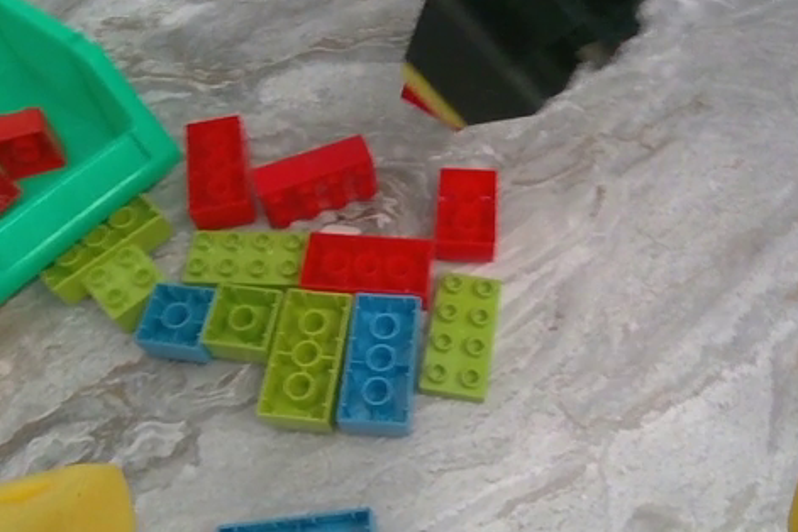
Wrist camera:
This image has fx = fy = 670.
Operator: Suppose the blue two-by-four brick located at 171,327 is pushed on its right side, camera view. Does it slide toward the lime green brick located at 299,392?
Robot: No
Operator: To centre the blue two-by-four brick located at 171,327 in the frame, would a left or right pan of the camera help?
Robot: Left
